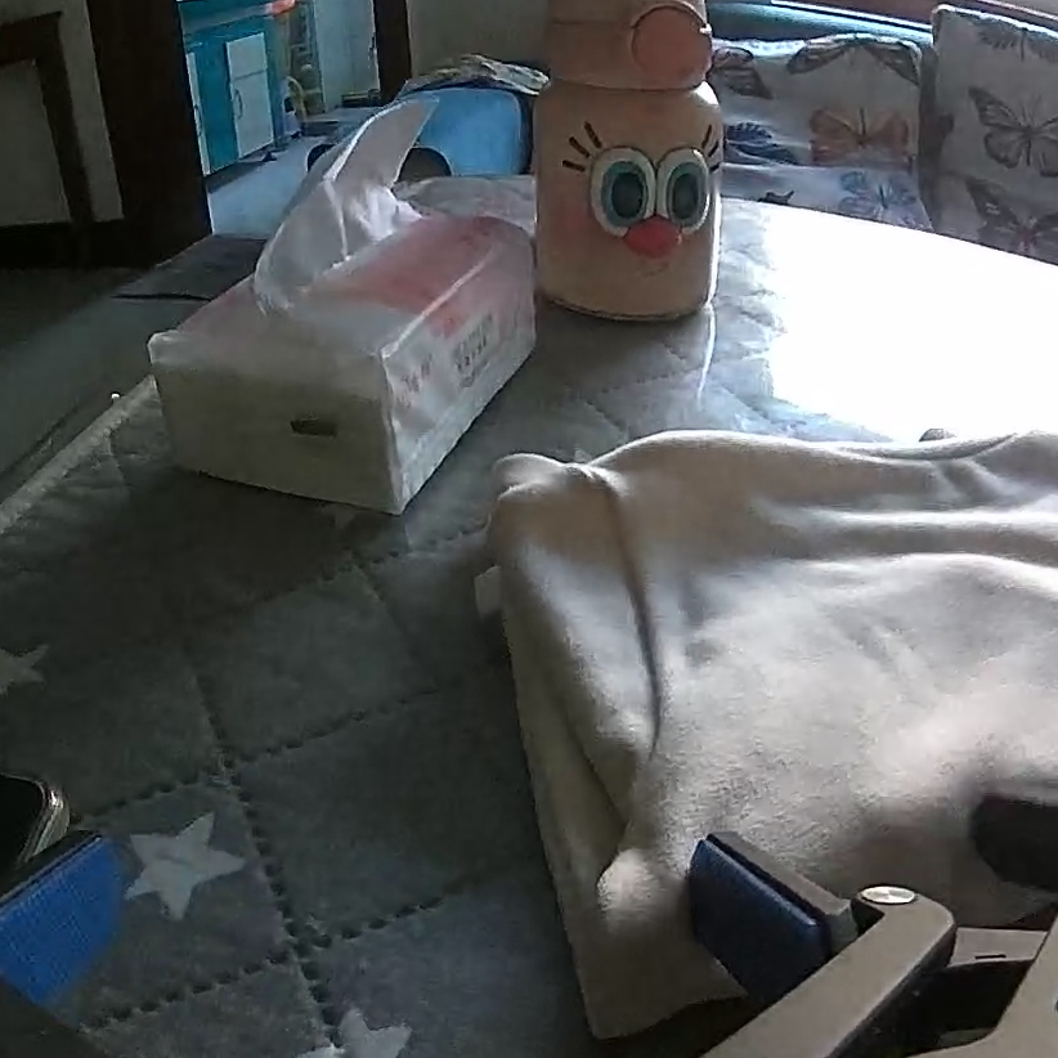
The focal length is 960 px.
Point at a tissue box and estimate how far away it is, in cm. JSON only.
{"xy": [337, 395], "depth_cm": 26.7}
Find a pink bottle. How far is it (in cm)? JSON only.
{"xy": [624, 117], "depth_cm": 33.2}
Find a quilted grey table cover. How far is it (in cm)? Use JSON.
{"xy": [267, 693], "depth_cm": 23.6}
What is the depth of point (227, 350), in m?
0.276
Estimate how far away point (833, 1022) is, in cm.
7.2
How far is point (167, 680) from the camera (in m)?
0.242
